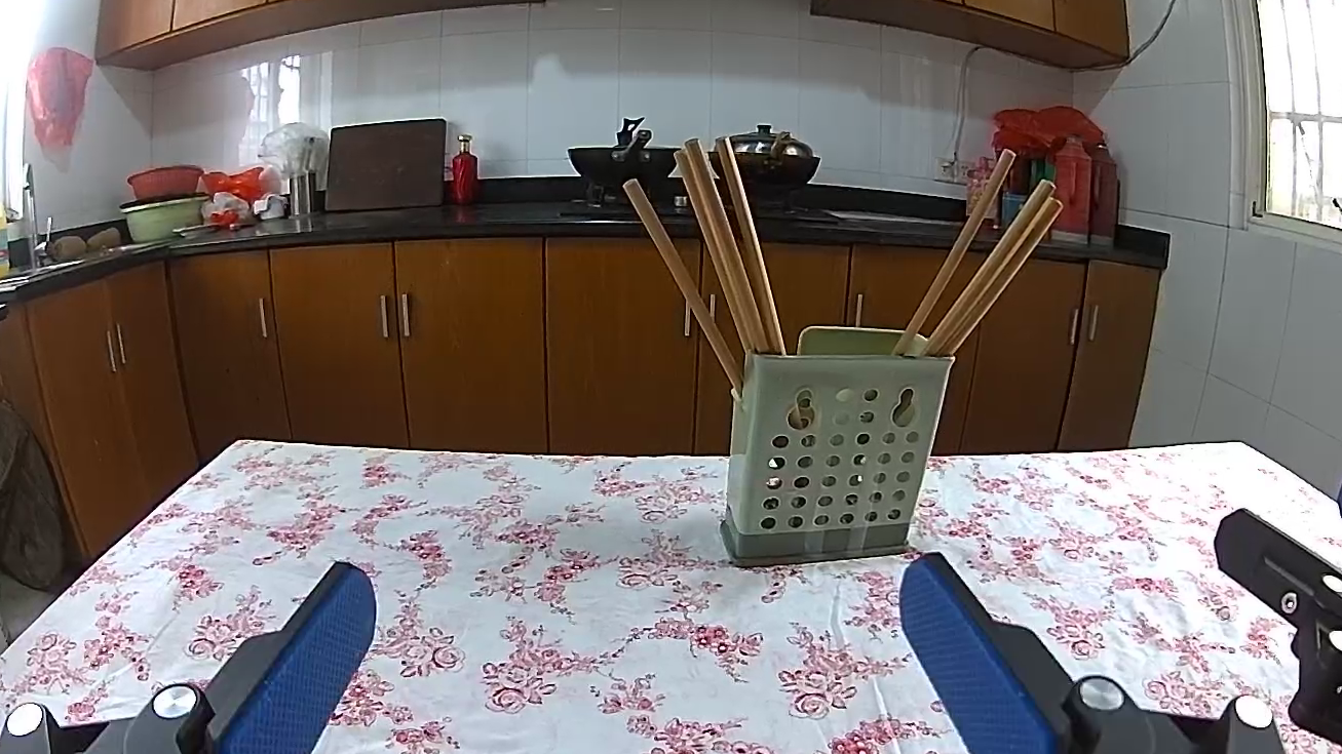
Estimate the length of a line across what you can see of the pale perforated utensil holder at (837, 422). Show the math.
Physical span ≈ 15.0 cm
Opposite edges: (825, 559), (848, 328)
Span in pixels = √((848 - 825)² + (559 - 328)²) = 232 px
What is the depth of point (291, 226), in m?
1.57
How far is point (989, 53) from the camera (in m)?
1.80
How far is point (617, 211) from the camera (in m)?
1.54
